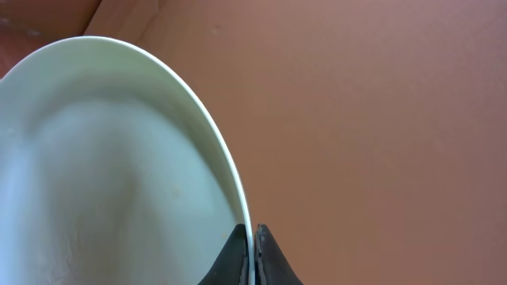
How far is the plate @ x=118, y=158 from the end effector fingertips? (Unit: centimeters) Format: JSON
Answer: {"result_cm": 8.2}
